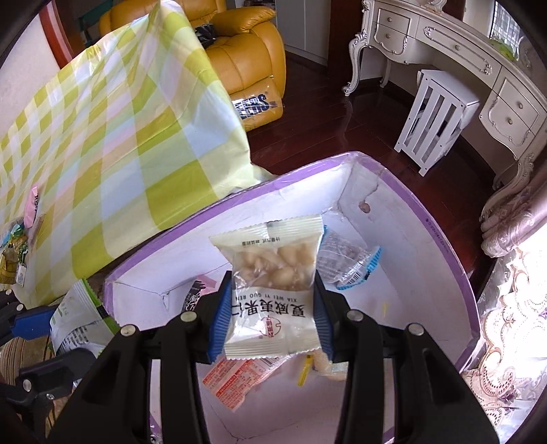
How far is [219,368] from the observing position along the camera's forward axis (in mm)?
178

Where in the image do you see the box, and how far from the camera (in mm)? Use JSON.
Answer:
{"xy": [441, 246], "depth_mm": 154}

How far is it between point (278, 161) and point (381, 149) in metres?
0.558

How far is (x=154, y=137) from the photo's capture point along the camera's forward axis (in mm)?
196

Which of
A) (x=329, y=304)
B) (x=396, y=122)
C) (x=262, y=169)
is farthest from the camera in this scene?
(x=396, y=122)

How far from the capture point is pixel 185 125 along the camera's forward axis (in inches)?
7.65

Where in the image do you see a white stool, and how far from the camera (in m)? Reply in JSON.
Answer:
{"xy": [437, 123], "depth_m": 0.620}

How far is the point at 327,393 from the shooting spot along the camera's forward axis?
0.187 metres

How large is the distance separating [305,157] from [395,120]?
2.453 feet

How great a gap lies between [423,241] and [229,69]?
92.5 cm

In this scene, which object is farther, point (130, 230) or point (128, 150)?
point (128, 150)

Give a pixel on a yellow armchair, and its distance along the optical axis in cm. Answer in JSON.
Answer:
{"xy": [246, 57], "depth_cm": 70.2}

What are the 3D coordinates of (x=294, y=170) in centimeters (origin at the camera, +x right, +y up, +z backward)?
(2.0, 5.0, -18.8)

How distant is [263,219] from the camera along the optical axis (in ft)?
0.753

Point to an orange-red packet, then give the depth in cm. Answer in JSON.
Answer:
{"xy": [236, 379], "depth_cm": 16.7}

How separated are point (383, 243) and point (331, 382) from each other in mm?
184

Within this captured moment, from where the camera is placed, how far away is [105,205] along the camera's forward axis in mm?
163

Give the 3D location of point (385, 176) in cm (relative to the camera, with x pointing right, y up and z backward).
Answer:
(11.4, 4.9, -18.7)

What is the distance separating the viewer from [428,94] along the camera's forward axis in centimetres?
57.6

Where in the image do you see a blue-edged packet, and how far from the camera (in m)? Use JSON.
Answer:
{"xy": [352, 263], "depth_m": 0.222}

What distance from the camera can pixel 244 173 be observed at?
0.559 feet

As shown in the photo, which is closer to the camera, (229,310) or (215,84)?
(229,310)
